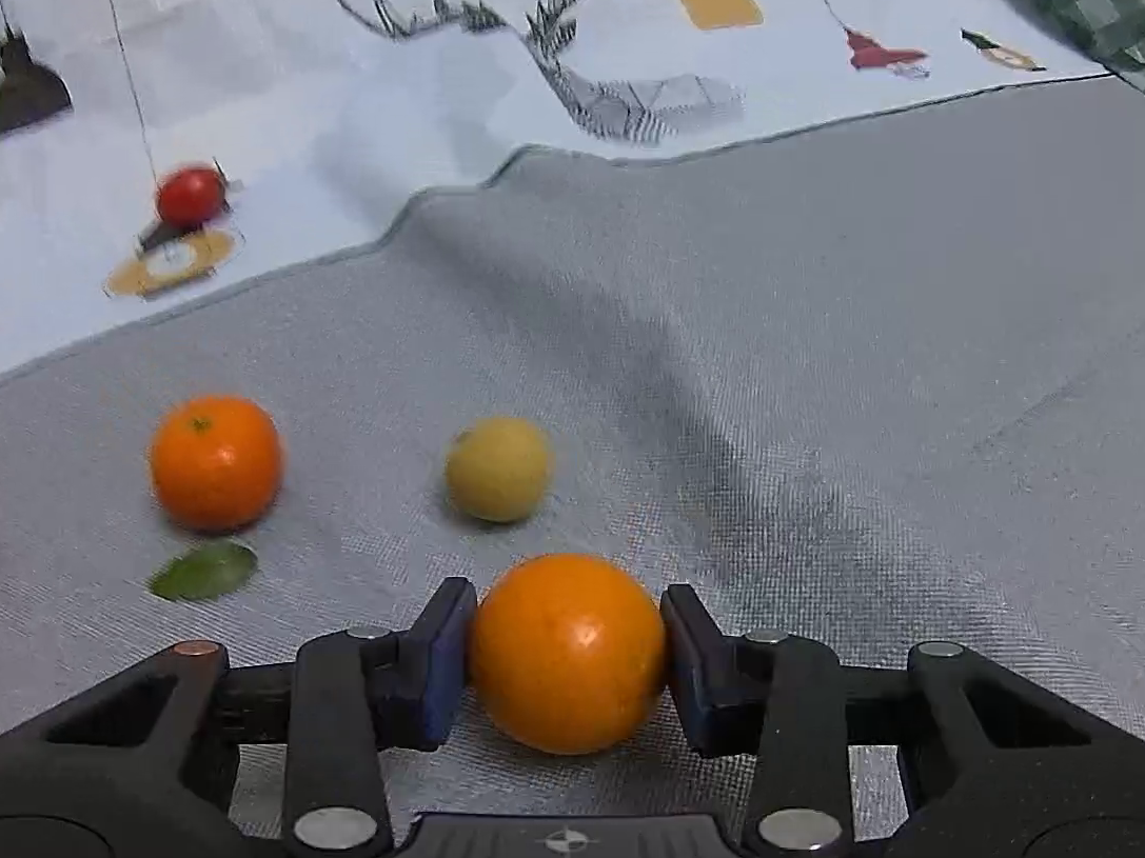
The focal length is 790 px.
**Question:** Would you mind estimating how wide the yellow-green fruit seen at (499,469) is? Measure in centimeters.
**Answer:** 2.8cm wide.

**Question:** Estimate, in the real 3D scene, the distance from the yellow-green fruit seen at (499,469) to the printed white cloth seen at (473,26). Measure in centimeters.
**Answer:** The distance is about 32.2cm.

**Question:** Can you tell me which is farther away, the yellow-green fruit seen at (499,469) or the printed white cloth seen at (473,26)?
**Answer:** Looks like the printed white cloth.

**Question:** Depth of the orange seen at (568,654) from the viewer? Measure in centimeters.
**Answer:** The orange seen at (568,654) sits about 11.7cm away.

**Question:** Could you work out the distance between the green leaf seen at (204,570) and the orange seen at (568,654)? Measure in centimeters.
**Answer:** It's about 12.1cm.

